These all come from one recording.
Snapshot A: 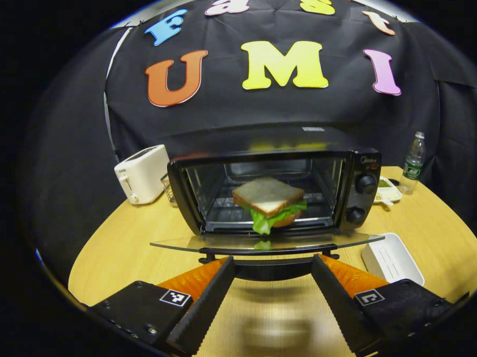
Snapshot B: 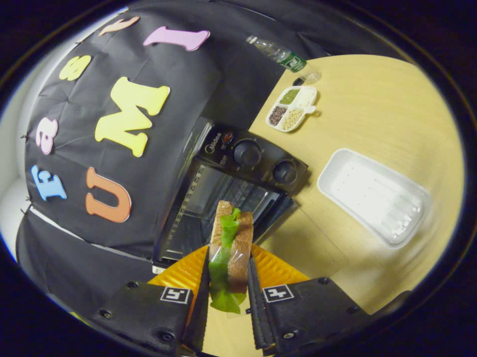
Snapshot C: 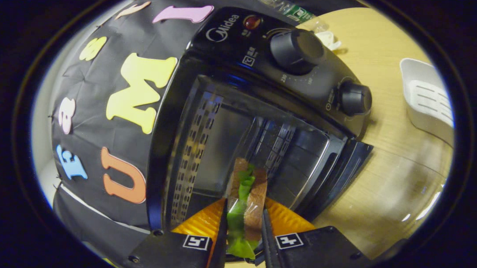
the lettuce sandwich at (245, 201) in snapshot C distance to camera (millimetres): 108
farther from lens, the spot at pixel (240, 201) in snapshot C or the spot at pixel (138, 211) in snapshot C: spot at pixel (138, 211) in snapshot C
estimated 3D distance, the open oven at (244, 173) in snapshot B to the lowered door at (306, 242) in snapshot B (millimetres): 164
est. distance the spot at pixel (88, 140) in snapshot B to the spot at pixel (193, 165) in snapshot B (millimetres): 727
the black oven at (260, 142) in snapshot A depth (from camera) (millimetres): 275
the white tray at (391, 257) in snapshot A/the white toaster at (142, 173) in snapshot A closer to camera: white tray
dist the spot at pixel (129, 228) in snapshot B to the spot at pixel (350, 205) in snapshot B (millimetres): 934
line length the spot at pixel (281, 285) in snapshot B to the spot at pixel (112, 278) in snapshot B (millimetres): 1022
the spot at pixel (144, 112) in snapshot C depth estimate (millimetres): 483
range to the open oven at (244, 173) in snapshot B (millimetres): 225
